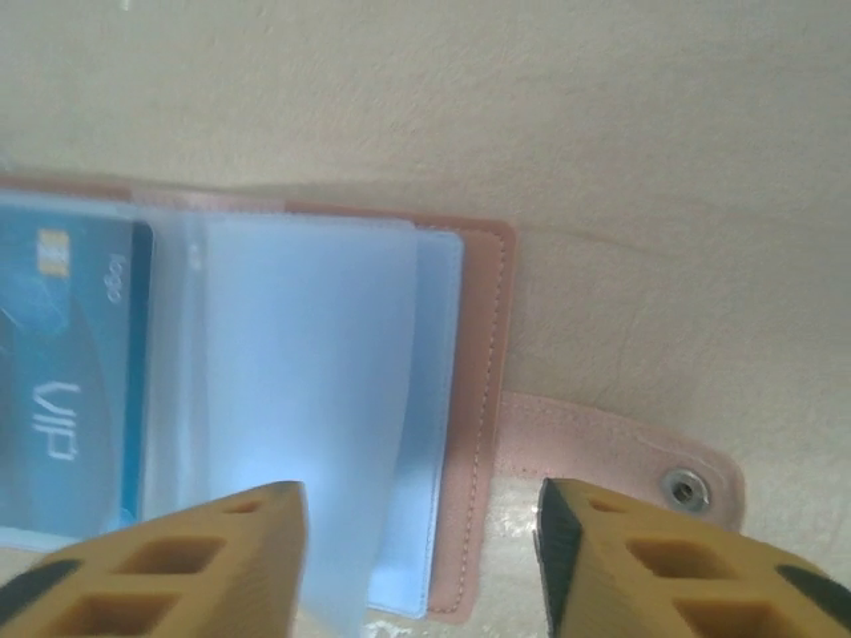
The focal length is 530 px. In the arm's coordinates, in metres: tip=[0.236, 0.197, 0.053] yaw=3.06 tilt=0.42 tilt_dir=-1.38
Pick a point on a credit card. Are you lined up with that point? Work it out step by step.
Credit card: at (75, 258)
Spot straight below the gripper: (445, 441)
Offset right in the image ≈ -0.093 m
Offset up in the image ≈ 0.047 m
Image right, in the arm's axes = (cos(yaw), sin(yaw)) = (cos(3.06), sin(3.06)) = (-0.997, 0.082)
Image up, in the arm's axes = (-sin(yaw), cos(yaw)) = (-0.082, -0.997)
Move = offset right × image right + offset up × image up = -0.093 × (-0.997, 0.082) + 0.047 × (-0.082, -0.997) = (0.089, -0.054) m
New position = tip + move = (0.236, 0.197) + (0.089, -0.054) = (0.325, 0.143) m
Distance to move = √(0.089² + (-0.054)²) = 0.104 m
Lined up (within 0.02 m)? 0.104 ≥ 0.02, so no
